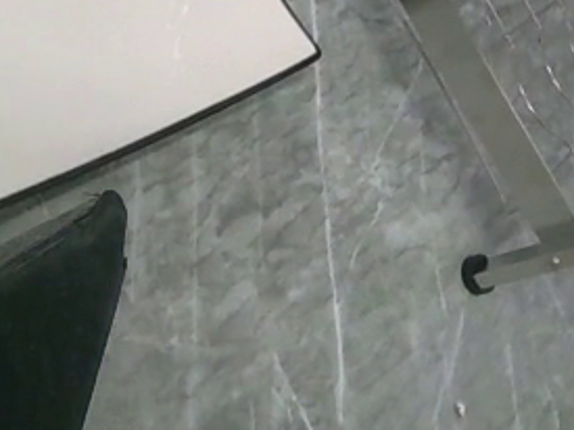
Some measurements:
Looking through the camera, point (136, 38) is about 36.7 cm away.
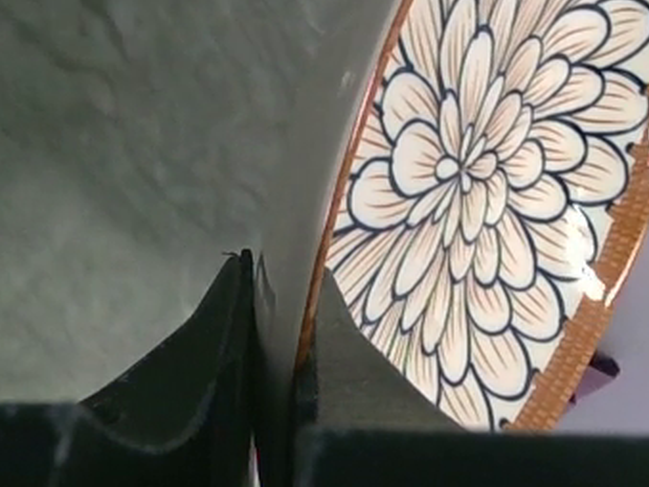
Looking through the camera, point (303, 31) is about 28.5 cm away.
